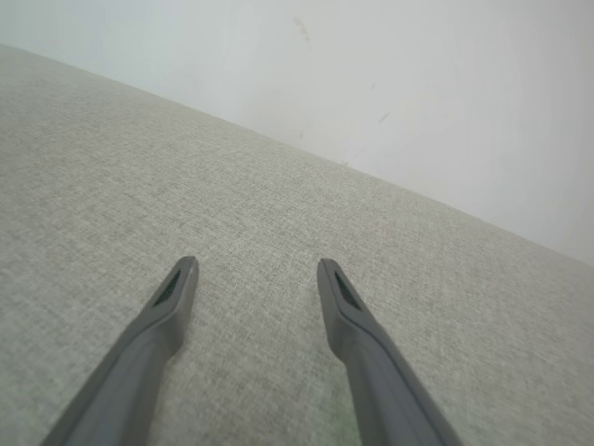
[request] Where along the depth axis is pixel (247, 224), counting from the camera (cm)? Leave out the unit.
[reply] 14.9
[request] need distance pixel (10, 310) to pixel (174, 126)
(in cm) Leave out the unit.
[reply] 17.3
[request] Which is nearer to the camera, would you say: pixel (267, 284) or pixel (174, 126)?
[reply] pixel (267, 284)
